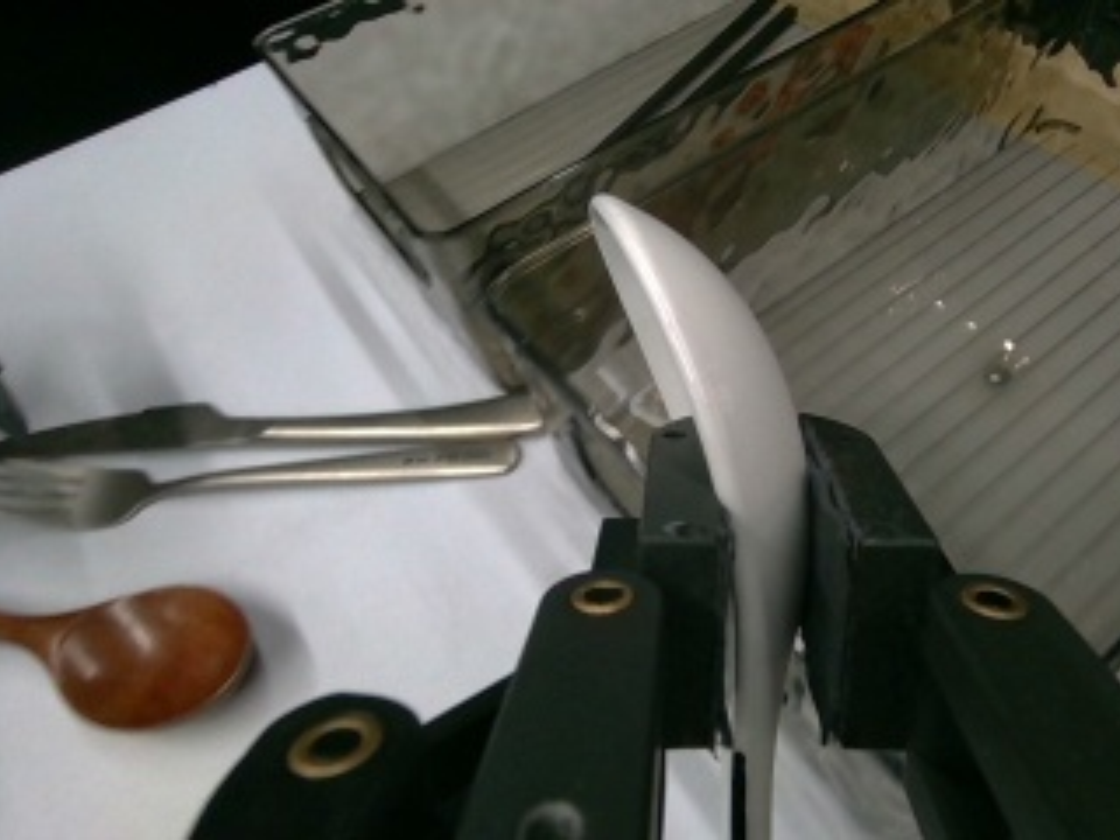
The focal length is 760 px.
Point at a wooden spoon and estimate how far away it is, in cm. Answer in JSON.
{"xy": [145, 656], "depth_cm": 21.5}
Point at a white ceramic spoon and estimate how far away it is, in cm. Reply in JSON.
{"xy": [701, 341], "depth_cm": 9.5}
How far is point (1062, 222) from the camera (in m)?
0.287
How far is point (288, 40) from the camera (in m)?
0.287
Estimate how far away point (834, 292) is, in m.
0.278
